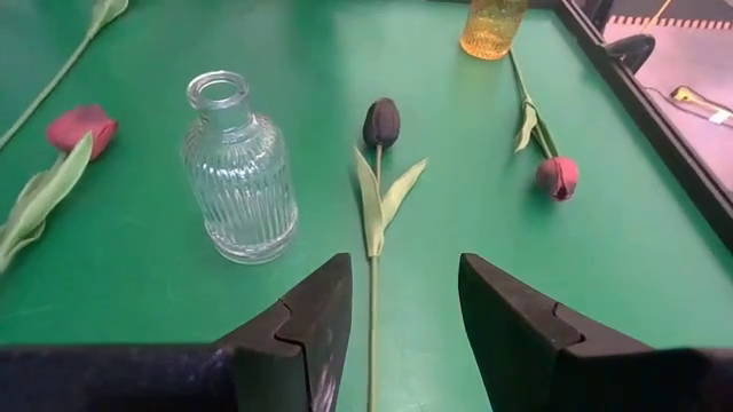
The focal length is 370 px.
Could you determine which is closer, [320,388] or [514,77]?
[320,388]

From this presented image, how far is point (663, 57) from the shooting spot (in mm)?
2333

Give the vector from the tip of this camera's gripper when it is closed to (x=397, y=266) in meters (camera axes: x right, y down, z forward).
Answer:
(0.009, 0.024, 0.167)

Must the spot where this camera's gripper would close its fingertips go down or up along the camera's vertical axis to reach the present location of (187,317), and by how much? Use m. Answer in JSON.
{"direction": "down", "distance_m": 0.052}

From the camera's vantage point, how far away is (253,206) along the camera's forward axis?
8.76 inches

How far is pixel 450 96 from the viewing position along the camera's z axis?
407 millimetres

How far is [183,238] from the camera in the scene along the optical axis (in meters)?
0.270

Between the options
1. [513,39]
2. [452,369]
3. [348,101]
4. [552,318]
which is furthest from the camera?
[513,39]

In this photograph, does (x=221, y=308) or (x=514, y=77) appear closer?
(x=221, y=308)

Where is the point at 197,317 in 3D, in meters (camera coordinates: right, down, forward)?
(-0.113, 0.071, 0.238)

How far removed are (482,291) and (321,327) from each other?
3.9cm

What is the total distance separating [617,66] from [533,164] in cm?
22.8

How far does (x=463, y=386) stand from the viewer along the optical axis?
0.231 meters

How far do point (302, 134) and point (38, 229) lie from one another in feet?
0.685

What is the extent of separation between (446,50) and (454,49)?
0.012 meters

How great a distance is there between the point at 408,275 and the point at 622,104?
0.361 m

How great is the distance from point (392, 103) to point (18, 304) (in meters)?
0.305

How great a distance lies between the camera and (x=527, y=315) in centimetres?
6.8

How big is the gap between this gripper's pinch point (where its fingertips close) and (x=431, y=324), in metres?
0.158

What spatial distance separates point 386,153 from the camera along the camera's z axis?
345 mm

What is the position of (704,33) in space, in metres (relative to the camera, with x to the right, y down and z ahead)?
(2.338, -1.229, 2.581)

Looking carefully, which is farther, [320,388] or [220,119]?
[220,119]

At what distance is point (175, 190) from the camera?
295 millimetres

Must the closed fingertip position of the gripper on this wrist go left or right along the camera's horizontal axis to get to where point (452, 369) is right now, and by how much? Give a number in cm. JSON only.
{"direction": "right", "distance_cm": 4.1}

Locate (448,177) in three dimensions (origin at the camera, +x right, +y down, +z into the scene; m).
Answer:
(0.069, -0.028, 0.335)

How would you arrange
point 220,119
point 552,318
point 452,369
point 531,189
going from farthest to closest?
point 531,189, point 452,369, point 220,119, point 552,318

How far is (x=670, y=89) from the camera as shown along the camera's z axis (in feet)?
6.946
